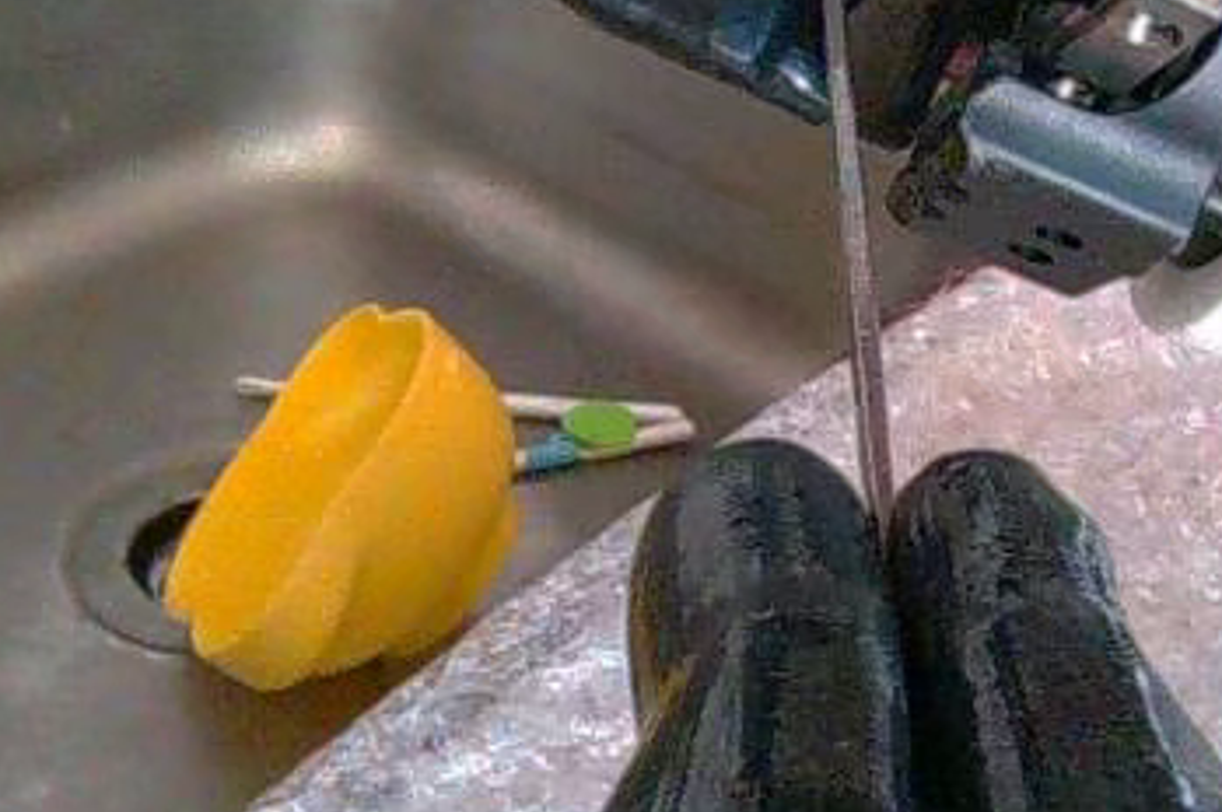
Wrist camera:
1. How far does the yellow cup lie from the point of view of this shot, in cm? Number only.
37.1
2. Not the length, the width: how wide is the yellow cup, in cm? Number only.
10.6
